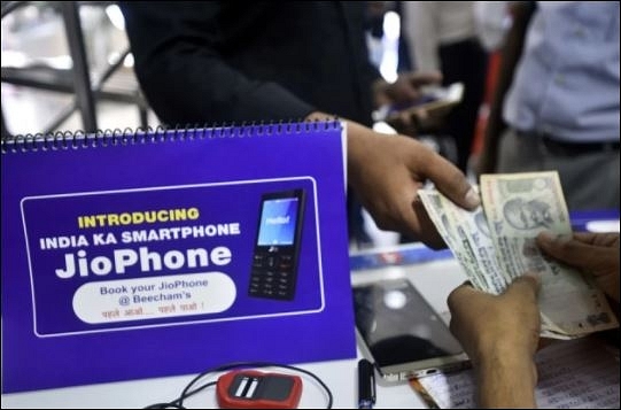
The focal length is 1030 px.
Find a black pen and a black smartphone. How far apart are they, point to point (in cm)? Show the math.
Black pen: pixel (366, 384), depth ≈ 83.4 cm
Black smartphone: pixel (403, 331), depth ≈ 90.7 cm
Offset in the image plane ≈ 5.0 cm
Depth offset = 90.7 - 83.4 = 7.3 cm
Distance = √(offset in the image plane² + depth offset²) = √(5.0² + 7.3²) = 8.8 cm
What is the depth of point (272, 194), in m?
0.845
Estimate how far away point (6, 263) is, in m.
0.837
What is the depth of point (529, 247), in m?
0.912
